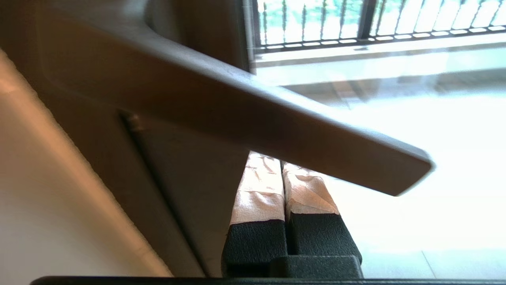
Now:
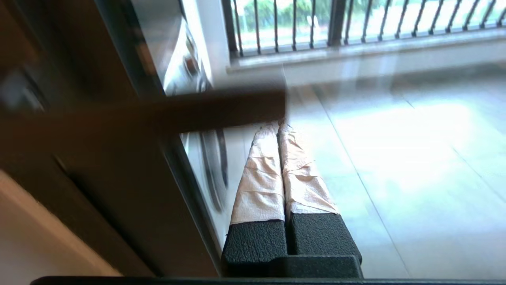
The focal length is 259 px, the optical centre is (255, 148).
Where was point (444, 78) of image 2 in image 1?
[481, 80]
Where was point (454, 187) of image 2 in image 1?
[490, 196]
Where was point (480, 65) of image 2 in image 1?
out of view
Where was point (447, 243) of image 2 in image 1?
[483, 256]
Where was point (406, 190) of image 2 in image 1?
[437, 197]
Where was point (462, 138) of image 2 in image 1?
[501, 145]
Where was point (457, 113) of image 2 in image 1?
[495, 118]
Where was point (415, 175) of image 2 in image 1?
[446, 181]
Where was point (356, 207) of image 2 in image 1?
[382, 210]
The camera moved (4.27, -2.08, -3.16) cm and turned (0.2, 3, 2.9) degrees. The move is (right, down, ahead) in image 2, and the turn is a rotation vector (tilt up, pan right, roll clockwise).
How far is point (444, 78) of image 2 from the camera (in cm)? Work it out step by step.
Match in image 1: (481, 80)
Lens distortion: small
Corrected for the turn = (481, 80) rotated by (-0.2, -3, -2.9) degrees = (454, 73)
Shift in x = 454 − 444 = 10 px
Pixels from centre = 454 − 255 = 199 px
Depth = (focal length × move right − pixels from centre × move ahead) / shift = (259 × 4.27 − 199 × (-3.16)) / 10 = (1105.93 − (-628.84)) / 10 = 1734.77 / 10 = 173.5 cm
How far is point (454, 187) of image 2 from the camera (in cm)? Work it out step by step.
Match in image 1: (490, 196)
Lens distortion: small
Corrected for the turn = (490, 196) rotated by (-0.2, -3, -2.9) degrees = (469, 184)
Shift in x = 469 − 454 = 15 px
Pixels from centre = 469 − 255 = 214 px
Depth = (focal length × move right − pixels from centre × move ahead) / shift = (259 × 4.27 − 214 × (-3.16)) / 15 = (1105.93 − (-676.24)) / 15 = 1782.17 / 15 = 118.8 cm
